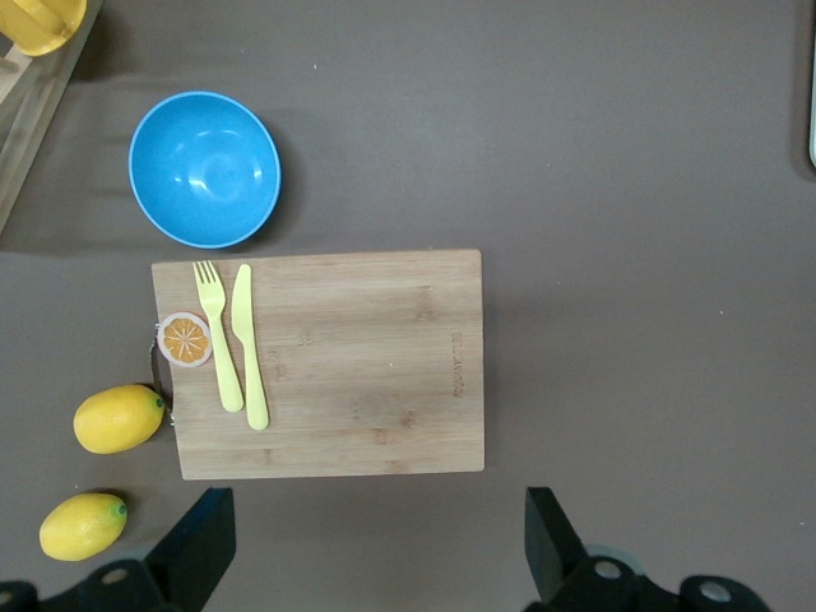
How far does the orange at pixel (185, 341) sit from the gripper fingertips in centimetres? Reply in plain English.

The distance separating the orange at pixel (185, 341) from the fingertips is 40.2cm.

